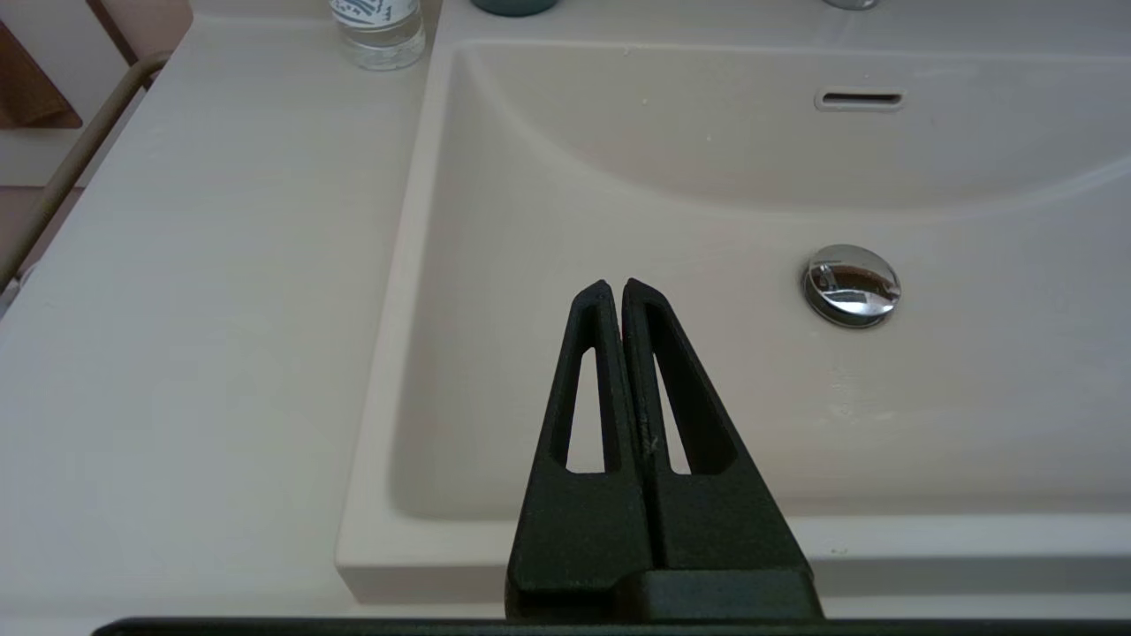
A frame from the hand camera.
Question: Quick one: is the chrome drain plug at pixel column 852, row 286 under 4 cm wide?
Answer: Nope

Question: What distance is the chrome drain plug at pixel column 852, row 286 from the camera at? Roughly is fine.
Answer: 43 cm

